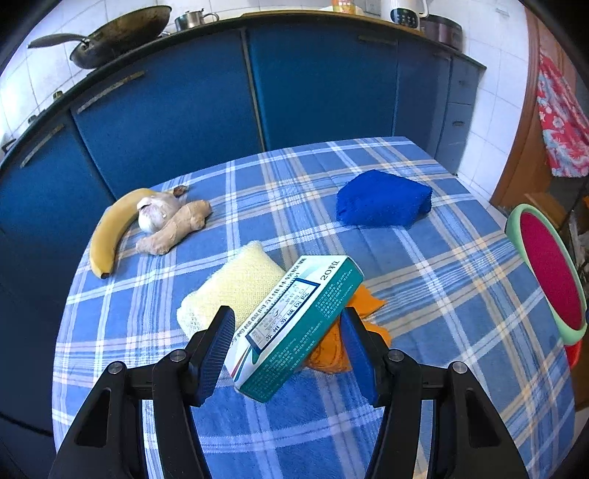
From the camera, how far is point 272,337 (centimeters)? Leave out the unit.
10.5
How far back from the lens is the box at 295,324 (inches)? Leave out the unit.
4.1
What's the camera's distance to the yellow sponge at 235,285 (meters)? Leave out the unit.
0.153
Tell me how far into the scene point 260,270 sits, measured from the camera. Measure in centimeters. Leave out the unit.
15.9
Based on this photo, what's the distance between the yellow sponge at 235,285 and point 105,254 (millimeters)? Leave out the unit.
180
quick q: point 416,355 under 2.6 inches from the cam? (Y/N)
N
